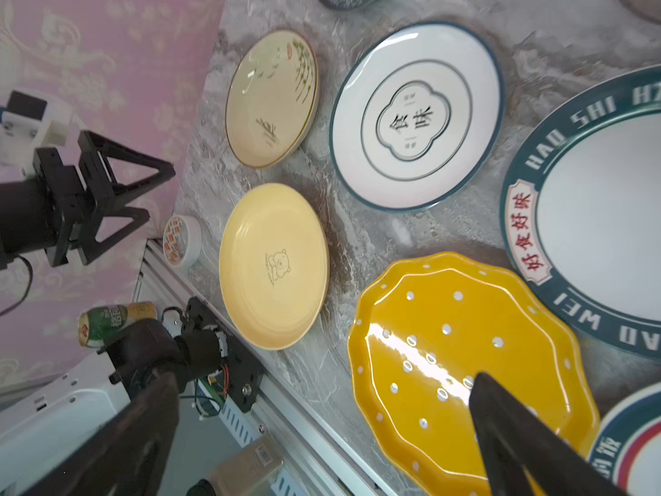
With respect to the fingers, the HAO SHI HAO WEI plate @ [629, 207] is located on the right.
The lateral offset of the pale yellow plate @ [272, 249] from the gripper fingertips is 7.0 cm to the left.
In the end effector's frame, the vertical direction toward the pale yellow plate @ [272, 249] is down.
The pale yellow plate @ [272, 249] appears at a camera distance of 43.4 cm.
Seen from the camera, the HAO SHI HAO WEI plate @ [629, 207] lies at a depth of 21.7 cm.
